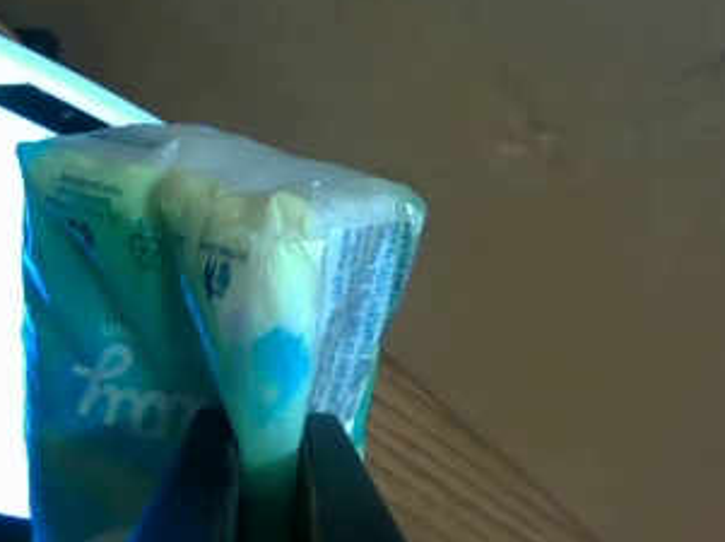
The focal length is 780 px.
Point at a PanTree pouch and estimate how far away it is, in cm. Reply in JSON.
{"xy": [217, 251], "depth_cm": 8.0}
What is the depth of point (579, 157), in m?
0.23
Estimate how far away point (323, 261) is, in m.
0.08
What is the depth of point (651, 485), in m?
0.35
